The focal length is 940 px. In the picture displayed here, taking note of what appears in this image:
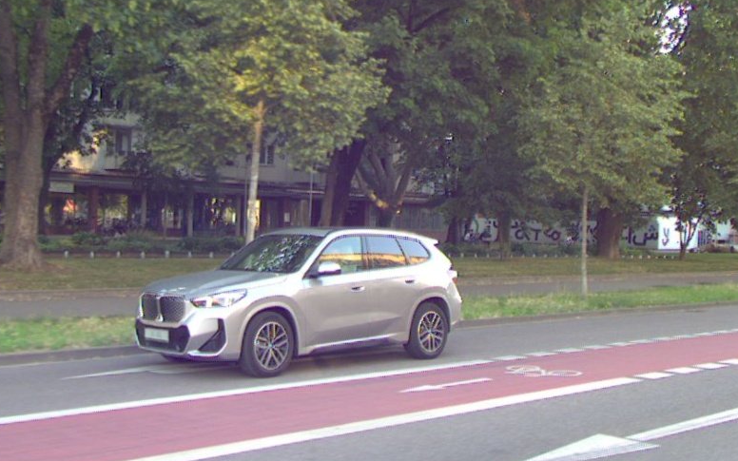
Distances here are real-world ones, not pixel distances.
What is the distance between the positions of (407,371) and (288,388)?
1.75m

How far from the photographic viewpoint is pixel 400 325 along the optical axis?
11.7 metres

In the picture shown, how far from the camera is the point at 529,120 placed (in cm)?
2486

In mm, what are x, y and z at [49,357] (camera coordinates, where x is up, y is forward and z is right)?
(-1468, 10941, -3817)

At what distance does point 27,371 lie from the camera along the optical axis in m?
9.90

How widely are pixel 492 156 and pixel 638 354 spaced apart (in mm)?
20552

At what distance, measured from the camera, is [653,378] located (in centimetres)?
1041

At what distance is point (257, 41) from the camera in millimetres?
14378

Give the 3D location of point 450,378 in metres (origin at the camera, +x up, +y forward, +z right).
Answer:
(-1.49, 9.95, 0.82)

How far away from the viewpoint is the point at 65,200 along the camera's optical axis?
67.4 meters

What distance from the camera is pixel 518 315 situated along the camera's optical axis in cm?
1788

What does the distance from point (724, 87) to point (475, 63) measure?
47.1ft

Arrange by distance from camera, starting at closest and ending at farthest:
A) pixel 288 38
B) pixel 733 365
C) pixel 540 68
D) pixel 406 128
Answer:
pixel 733 365 → pixel 288 38 → pixel 540 68 → pixel 406 128

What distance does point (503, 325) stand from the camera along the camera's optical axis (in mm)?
16571

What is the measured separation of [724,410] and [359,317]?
407cm

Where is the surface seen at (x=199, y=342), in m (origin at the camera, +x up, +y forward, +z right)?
(-1.15, 9.89, -1.81)

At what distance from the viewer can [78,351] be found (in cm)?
1125

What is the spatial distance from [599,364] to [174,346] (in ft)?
16.3

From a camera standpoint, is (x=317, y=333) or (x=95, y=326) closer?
(x=317, y=333)

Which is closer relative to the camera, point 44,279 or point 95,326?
point 95,326

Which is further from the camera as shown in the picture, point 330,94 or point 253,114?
point 253,114

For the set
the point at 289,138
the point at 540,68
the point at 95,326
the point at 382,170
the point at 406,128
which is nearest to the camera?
the point at 95,326

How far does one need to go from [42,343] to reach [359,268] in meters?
3.97
